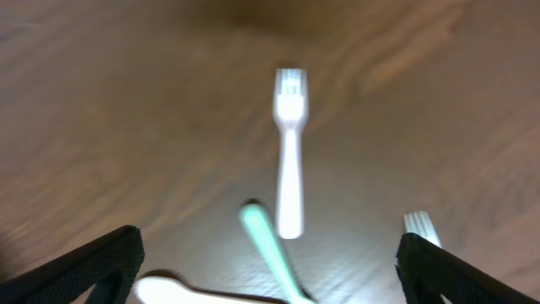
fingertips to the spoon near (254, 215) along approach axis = 14.7 centimeters
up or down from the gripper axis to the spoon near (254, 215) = down
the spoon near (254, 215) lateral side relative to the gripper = left
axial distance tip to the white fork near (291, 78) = 19.1 centimeters
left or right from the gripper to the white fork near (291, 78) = right
